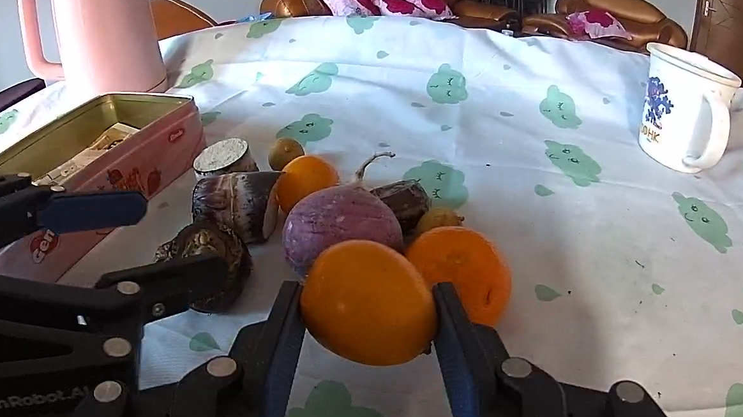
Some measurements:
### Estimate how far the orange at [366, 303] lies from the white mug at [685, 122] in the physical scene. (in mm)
315 millimetres.

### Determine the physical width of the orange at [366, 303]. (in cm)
3.9 centimetres.

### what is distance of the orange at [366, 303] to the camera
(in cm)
9.9 centimetres.

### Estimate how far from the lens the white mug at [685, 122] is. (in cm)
24.3 centimetres.

